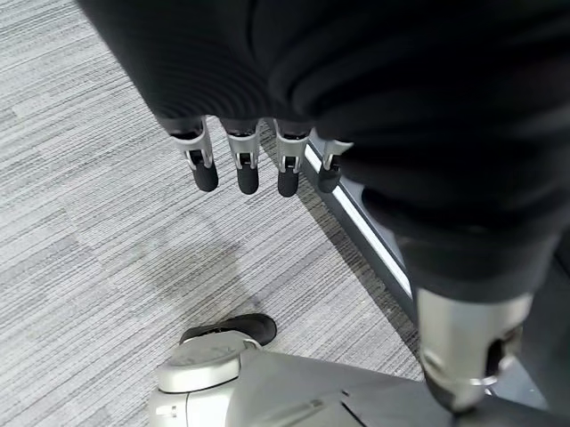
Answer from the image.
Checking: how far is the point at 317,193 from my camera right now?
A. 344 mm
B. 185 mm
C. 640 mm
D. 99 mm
C

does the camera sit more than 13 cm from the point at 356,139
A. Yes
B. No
B

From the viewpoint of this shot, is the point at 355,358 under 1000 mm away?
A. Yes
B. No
A

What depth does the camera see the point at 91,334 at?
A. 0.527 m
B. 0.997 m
A

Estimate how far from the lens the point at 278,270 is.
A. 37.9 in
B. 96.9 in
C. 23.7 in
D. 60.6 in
C

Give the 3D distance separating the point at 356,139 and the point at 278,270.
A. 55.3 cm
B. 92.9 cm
A

